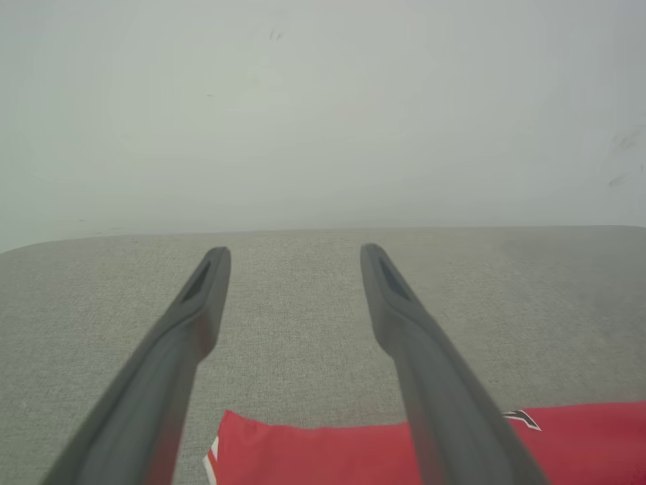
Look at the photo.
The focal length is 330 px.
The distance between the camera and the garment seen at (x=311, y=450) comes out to 206 mm.
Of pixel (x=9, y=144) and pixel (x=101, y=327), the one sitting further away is pixel (x=9, y=144).
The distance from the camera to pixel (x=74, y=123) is 519 mm.
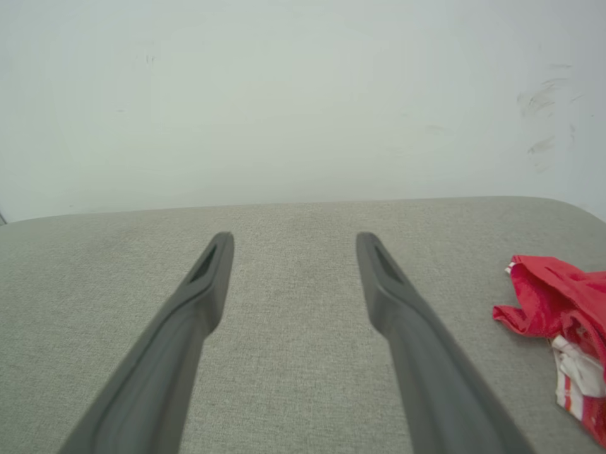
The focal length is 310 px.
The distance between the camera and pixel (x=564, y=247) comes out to 360 mm.
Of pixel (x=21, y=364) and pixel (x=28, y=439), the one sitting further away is pixel (x=21, y=364).
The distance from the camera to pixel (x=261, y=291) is 327 mm.
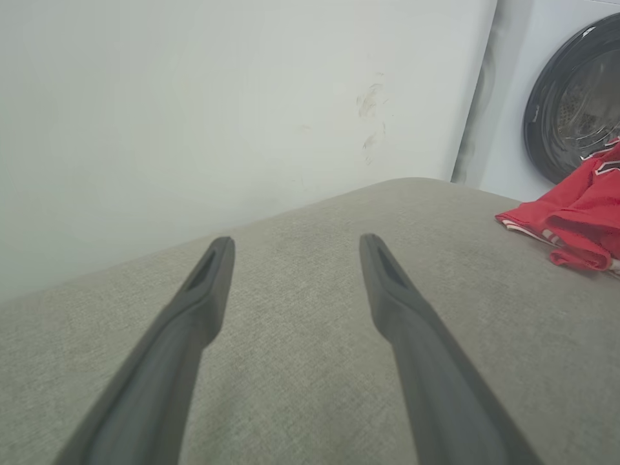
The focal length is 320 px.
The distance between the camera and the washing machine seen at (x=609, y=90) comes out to 799 mm.
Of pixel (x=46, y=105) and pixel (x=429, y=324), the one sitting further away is pixel (x=46, y=105).
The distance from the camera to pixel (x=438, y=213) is 397 mm.
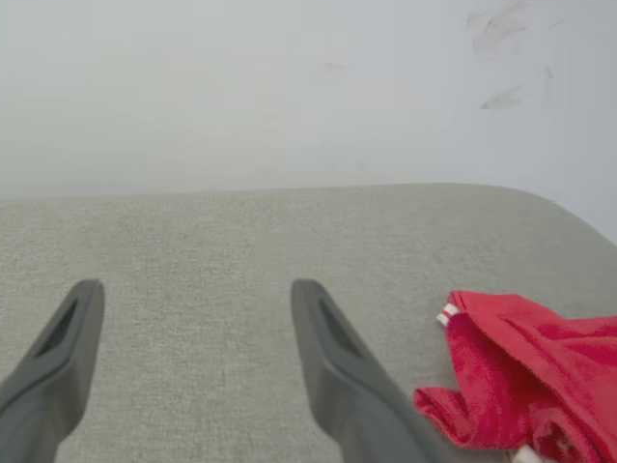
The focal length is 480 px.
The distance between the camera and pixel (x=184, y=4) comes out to 515 mm.
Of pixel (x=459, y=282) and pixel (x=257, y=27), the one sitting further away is pixel (x=257, y=27).
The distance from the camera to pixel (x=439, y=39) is 591 mm.
